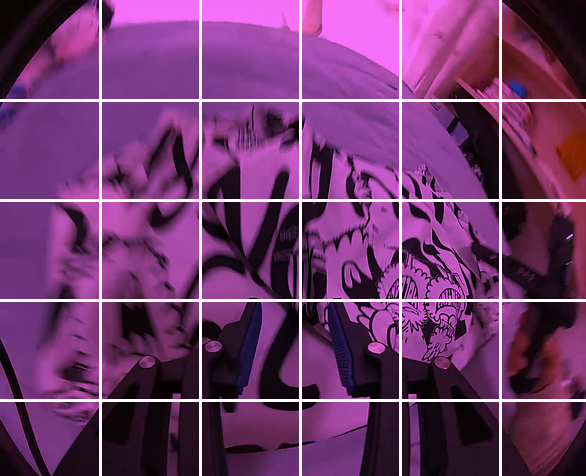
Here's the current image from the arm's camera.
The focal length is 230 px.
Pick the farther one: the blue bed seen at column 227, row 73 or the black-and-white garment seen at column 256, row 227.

The blue bed

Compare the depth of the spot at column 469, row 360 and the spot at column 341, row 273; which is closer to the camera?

The spot at column 341, row 273

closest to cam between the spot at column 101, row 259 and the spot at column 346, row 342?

The spot at column 346, row 342

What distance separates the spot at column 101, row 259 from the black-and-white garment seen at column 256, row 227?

11.1 cm

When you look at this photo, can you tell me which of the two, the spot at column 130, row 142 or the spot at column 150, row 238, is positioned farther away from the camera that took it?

The spot at column 130, row 142

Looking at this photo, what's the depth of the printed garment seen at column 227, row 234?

15.4 cm

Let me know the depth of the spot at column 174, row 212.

14.6 cm

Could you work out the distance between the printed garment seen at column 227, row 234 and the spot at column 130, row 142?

15.0 cm

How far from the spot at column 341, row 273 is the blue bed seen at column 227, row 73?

33.3 cm

